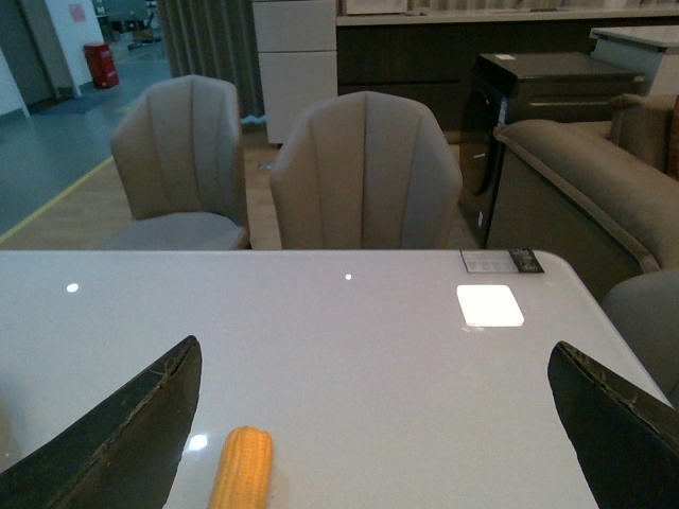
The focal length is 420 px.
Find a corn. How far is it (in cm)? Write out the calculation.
Location: (241, 467)
Edges: (219, 465), (271, 475)
Size in the image = √((271 - 219)² + (475 - 465)²) = 53 px
Physical size ≈ 5.0 cm
Distance = focal length × physical size / size in the image = 420 × 5.0 / 53 = 39.6 cm
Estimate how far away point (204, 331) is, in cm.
63.9
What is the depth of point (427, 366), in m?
0.575
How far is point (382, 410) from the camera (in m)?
0.510
